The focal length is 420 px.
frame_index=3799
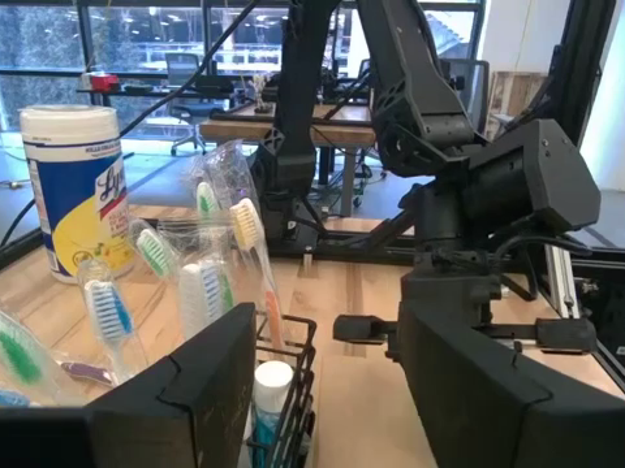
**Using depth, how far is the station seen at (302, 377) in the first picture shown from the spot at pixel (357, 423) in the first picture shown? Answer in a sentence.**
The real-world distance between the station seen at (302, 377) in the first picture shown and the spot at pixel (357, 423) in the first picture shown is approximately 10.3 cm.

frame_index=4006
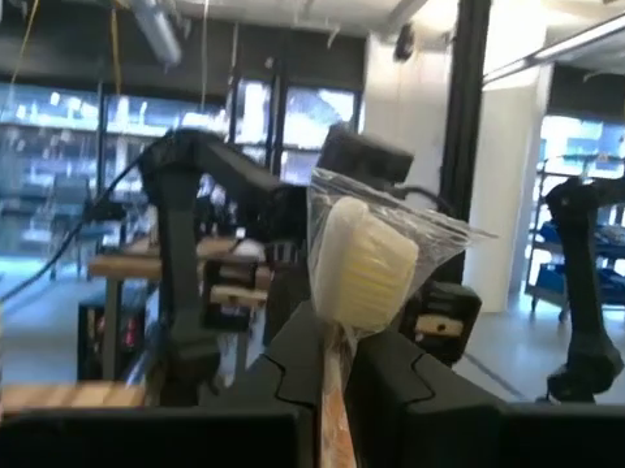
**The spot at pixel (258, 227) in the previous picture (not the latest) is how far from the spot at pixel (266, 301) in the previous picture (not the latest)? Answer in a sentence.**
The straight-line distance between the spot at pixel (266, 301) in the previous picture (not the latest) and the spot at pixel (258, 227) in the previous picture (not the latest) is 5.4 cm.

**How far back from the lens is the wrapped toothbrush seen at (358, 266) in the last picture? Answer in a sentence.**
The camera's distance to the wrapped toothbrush seen at (358, 266) in the last picture comes out to 8.1 cm.

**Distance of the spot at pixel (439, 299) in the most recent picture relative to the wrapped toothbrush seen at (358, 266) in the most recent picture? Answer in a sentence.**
Taking depth into account, the wrapped toothbrush seen at (358, 266) in the most recent picture and the spot at pixel (439, 299) in the most recent picture are 21.9 cm apart.

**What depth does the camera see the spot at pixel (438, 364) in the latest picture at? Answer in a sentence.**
The z-distance from the camera to the spot at pixel (438, 364) in the latest picture is 7.1 cm.

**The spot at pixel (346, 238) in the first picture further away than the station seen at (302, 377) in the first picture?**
Yes.

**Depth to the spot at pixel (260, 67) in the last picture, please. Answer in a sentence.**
The spot at pixel (260, 67) in the last picture appears at a camera distance of 441.2 cm.

